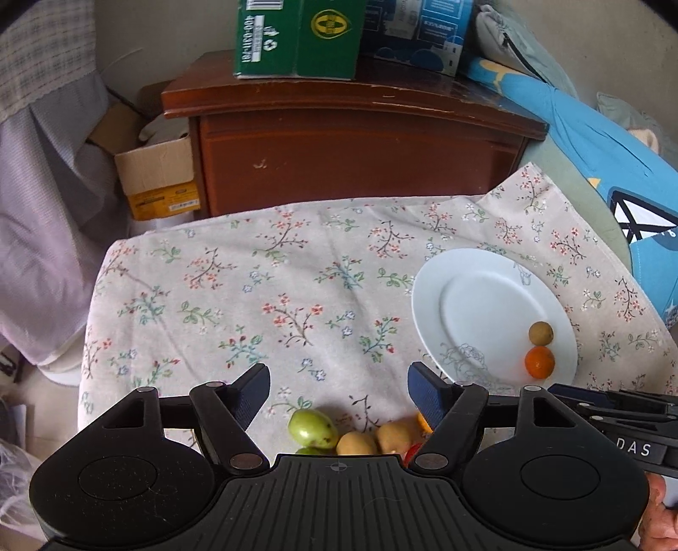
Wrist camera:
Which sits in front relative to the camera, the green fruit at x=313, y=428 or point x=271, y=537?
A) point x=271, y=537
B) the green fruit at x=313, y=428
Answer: A
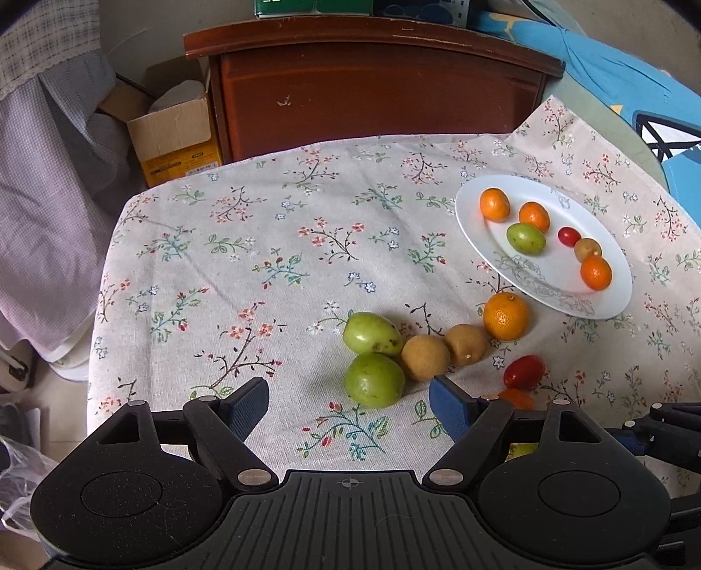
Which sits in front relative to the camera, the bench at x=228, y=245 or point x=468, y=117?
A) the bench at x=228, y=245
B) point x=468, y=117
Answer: A
